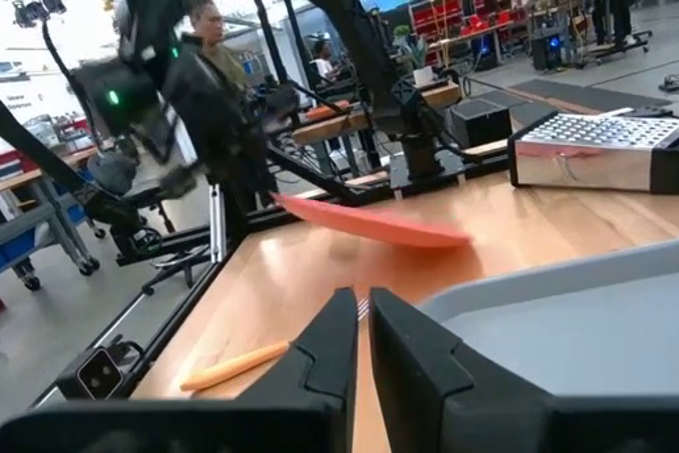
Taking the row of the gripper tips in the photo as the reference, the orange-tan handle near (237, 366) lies below it.
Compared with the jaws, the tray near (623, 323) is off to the right.
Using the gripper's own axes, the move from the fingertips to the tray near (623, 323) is 215 mm right, 120 mm down and 184 mm forward.
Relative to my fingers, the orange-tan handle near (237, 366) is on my left.
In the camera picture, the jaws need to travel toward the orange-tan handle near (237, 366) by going down.
